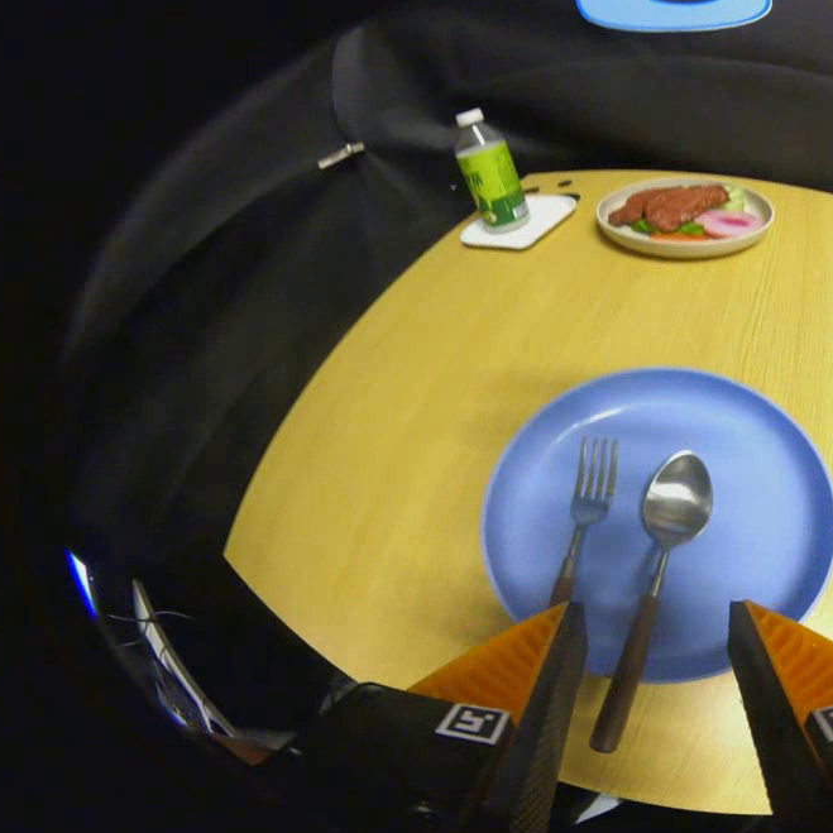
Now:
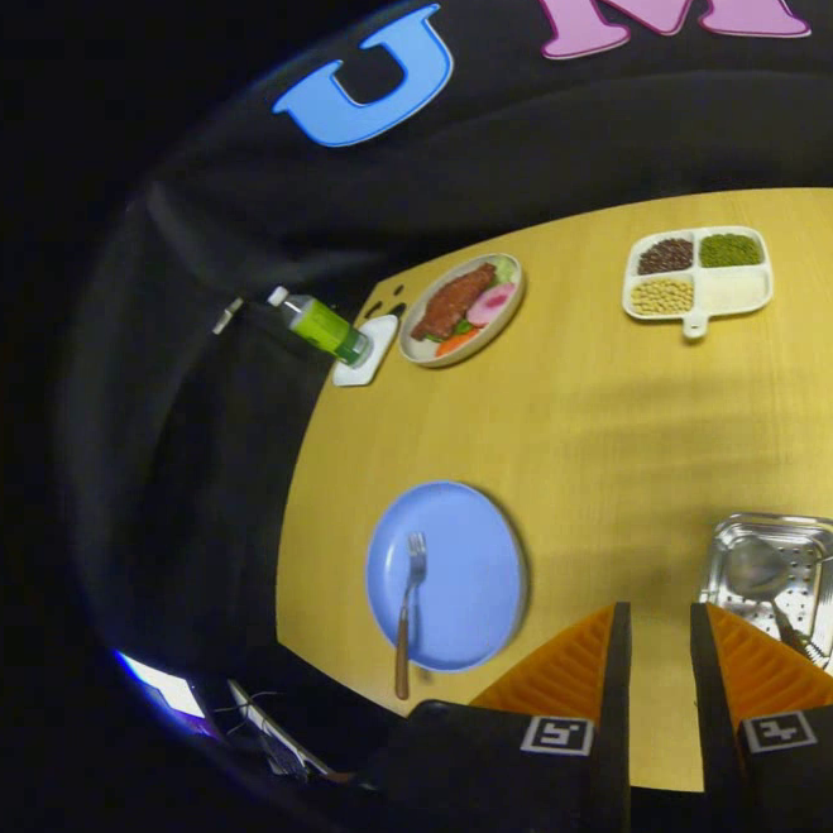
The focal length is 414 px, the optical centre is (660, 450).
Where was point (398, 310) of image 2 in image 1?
[572, 196]
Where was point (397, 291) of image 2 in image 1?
[563, 183]
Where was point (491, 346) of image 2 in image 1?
[731, 258]
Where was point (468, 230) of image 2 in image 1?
[673, 157]
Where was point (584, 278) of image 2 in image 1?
[829, 240]
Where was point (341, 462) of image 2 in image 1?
[447, 325]
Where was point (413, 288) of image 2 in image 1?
[594, 185]
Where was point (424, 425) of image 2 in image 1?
[621, 309]
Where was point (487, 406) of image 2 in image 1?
[733, 314]
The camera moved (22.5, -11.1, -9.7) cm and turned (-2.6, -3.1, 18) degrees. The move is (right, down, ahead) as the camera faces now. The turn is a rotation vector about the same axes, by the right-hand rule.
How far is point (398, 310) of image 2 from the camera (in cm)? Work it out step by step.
Same point in image 1: (572, 196)
Lens distortion: too large to triangulate
Estimated depth ≈ 58.1 cm
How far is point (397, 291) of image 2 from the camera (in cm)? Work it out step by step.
Same point in image 1: (563, 183)
Lens distortion: too large to triangulate
Estimated depth ≈ 62.3 cm
